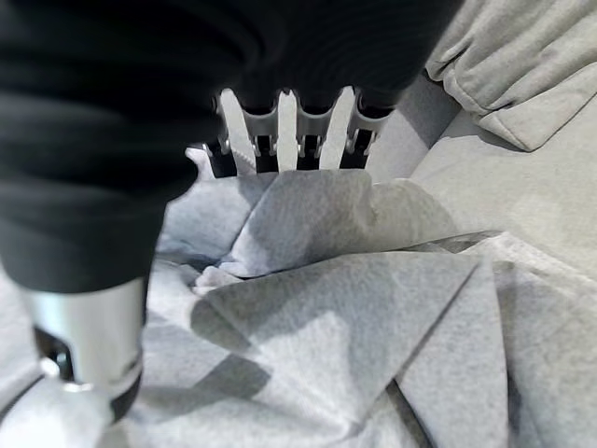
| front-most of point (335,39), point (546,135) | point (335,39) |
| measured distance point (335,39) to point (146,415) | 4.9 inches |
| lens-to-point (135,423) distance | 3.9 inches |
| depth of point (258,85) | 3.0 inches |
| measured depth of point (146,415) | 4.0 inches |
